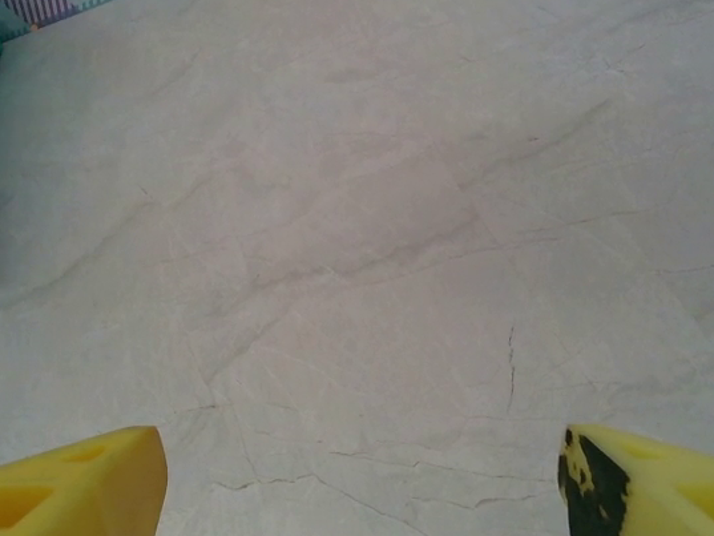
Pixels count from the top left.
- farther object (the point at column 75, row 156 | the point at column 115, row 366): The point at column 75, row 156.
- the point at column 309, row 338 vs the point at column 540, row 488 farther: The point at column 309, row 338.
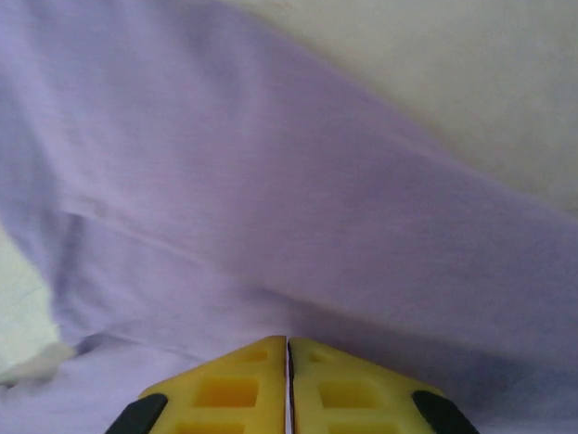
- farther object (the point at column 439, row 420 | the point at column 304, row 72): The point at column 304, row 72.
